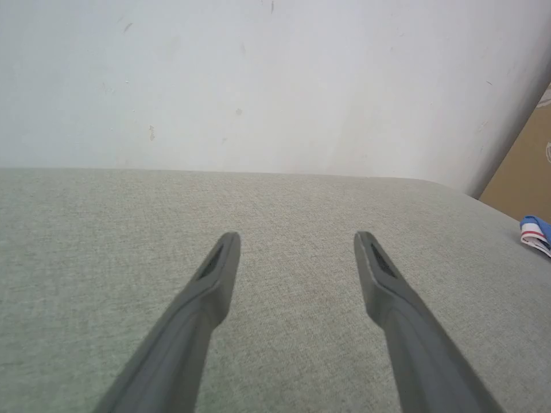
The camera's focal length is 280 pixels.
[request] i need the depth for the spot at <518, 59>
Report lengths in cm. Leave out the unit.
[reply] 70.1
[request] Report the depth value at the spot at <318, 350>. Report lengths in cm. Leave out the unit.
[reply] 13.9
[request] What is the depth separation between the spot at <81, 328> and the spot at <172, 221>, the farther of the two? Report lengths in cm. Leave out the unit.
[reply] 8.4
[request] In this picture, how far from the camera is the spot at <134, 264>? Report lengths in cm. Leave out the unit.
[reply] 17.0
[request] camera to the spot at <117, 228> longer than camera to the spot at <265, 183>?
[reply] Nope.
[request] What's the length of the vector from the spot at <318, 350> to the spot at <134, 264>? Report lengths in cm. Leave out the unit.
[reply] 11.2
